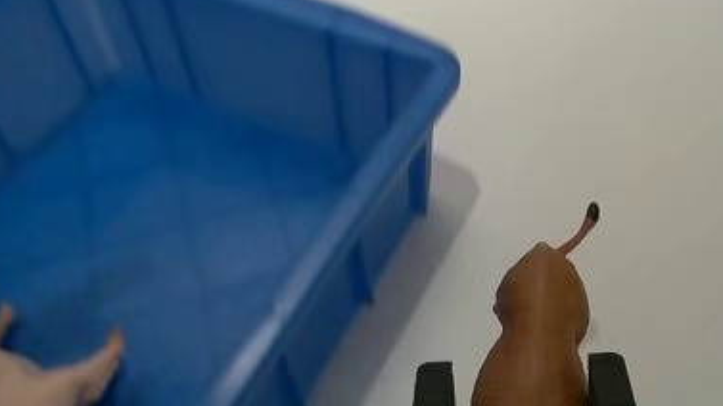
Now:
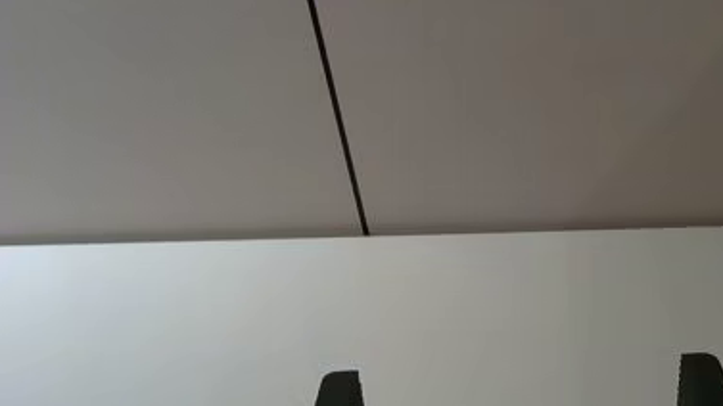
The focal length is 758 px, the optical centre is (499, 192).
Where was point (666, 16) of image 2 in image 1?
out of view
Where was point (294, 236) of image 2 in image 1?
out of view
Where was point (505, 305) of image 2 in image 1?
out of view
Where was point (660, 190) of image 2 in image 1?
out of view
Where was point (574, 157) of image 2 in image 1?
out of view
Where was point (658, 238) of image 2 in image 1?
out of view
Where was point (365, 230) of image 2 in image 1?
out of view
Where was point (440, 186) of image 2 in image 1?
out of view
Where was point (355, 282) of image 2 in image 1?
out of view
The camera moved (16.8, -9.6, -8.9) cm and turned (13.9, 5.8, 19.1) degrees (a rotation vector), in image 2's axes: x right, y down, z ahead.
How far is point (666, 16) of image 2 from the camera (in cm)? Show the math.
Same point in image 1: out of view, so can't triangulate
Estimated depth ≈ 47.4 cm
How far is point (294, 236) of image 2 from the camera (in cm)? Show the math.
Same point in image 1: out of view, so can't triangulate
Estimated depth ≈ 60.7 cm
